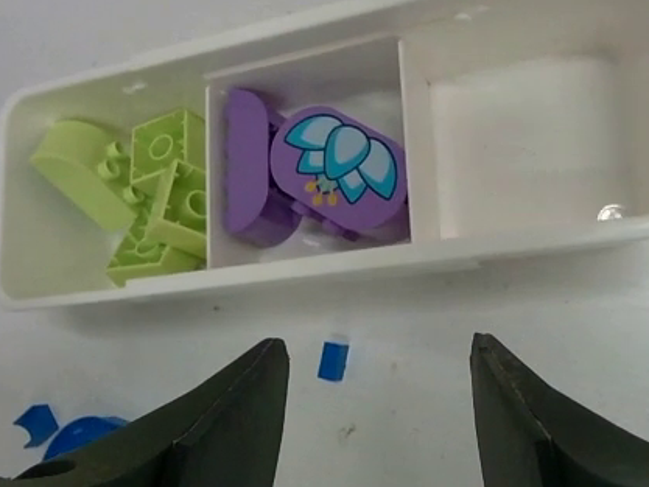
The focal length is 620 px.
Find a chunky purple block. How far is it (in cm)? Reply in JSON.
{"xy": [260, 215], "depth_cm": 24.8}
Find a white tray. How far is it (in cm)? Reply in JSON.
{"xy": [519, 72], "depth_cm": 25.3}
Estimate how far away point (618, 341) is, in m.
0.232
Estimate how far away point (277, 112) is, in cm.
28.5
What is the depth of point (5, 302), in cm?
25.4
